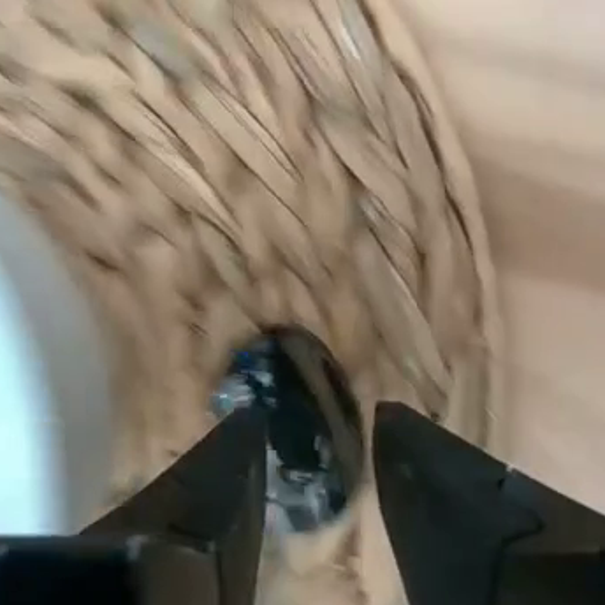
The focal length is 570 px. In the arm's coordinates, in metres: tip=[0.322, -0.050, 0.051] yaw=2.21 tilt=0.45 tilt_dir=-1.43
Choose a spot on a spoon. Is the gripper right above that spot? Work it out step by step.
Spoon: pixel (291, 438)
Where the gripper would land: (378, 366)
Error right in the image ≈ -0.021 m
Error up in the image ≈ -0.020 m
Image right, in the arm's axes = (cos(yaw), sin(yaw)) = (cos(2.21), sin(2.21)) = (-0.597, 0.803)
Image up, in the arm's axes = (-sin(yaw), cos(yaw)) = (-0.803, -0.597)
Move = error right * image right + error up * image up = -0.021 * (-0.597, 0.803) + (-0.020) * (-0.803, -0.597) = (0.029, -0.005) m
Goal = tip + move = (0.322, -0.050) + (0.029, -0.005) = (0.351, -0.055) m
Length of the move = sqrt(0.029^2 + (-0.005)^2) = 0.029 m
Lined up (within 0.02 m)? 0.029 >= 0.02, so no
